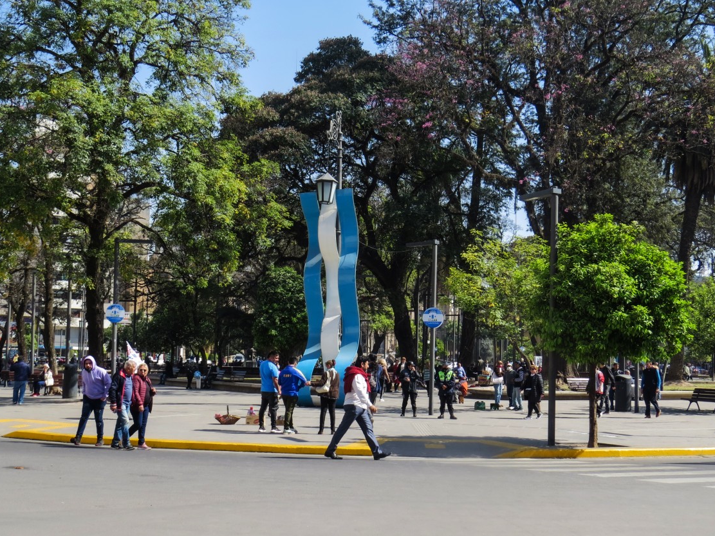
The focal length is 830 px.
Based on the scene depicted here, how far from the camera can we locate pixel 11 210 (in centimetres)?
2597

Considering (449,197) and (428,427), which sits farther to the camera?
(449,197)

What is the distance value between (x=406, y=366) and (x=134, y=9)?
569 inches

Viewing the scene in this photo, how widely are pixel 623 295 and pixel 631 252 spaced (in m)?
1.19

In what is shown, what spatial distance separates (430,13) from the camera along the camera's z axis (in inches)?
1346

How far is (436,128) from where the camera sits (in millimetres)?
36140

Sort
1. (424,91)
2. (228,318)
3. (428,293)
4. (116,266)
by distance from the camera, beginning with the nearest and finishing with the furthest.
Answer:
(116,266), (424,91), (228,318), (428,293)

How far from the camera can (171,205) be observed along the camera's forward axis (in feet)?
89.4

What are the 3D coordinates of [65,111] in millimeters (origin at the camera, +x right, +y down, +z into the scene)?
(-8739, -4688, 24760)

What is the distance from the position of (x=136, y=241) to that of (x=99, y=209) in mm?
3687

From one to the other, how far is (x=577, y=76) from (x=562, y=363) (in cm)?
1280

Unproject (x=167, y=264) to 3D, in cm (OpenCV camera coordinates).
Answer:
(-858, -17, 3721)

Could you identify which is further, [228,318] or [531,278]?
[228,318]

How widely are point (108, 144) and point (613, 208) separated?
2321 centimetres

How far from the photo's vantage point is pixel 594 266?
624 inches

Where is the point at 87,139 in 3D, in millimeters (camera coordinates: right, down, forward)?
(-8063, -3848, 24700)

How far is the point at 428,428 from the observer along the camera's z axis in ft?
66.1

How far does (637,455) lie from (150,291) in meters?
36.3

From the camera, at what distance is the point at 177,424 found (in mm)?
19701

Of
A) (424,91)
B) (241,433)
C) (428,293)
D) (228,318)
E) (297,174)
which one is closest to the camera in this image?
(241,433)

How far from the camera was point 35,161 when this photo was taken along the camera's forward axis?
24740mm

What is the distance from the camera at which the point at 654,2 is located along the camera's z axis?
104 feet
